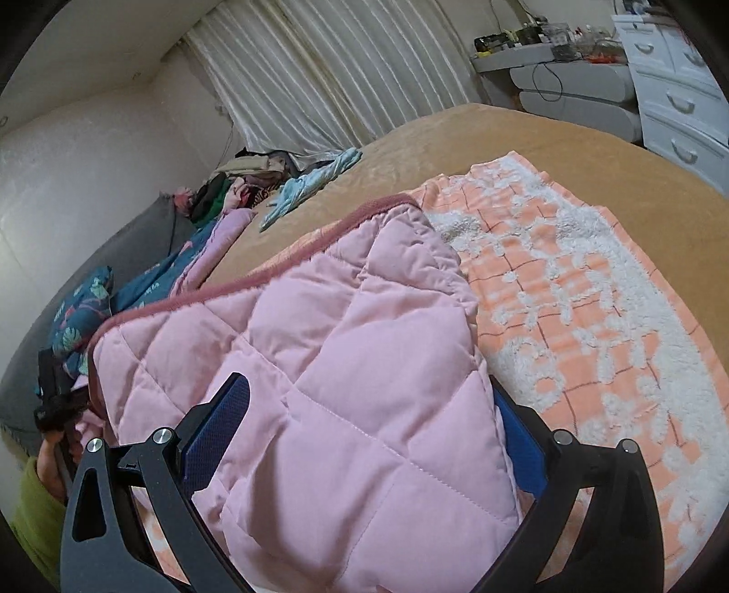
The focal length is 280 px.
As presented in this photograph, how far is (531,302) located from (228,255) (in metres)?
1.202

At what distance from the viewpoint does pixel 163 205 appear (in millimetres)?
1773

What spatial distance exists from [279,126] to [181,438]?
2834 millimetres

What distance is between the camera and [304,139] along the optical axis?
7.602 feet

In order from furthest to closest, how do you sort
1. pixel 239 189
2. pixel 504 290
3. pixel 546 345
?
1. pixel 239 189
2. pixel 504 290
3. pixel 546 345

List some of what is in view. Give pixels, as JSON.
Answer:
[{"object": "jacket", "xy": [346, 388]}]

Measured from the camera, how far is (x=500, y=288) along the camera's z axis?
0.831ft

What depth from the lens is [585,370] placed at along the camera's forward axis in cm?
15.1

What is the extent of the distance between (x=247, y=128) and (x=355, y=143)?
1078 mm

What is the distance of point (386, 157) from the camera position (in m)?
0.919

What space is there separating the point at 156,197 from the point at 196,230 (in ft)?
1.905

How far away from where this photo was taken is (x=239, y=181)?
1.935m

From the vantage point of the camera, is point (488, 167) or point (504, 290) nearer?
point (504, 290)

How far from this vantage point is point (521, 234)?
286mm

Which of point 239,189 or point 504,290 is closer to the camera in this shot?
point 504,290

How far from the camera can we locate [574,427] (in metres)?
0.130

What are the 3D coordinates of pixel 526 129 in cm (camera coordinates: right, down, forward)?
(42.3, -43.7, 52.8)

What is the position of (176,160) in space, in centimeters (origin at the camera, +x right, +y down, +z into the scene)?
(-194.8, -145.0, 218.1)
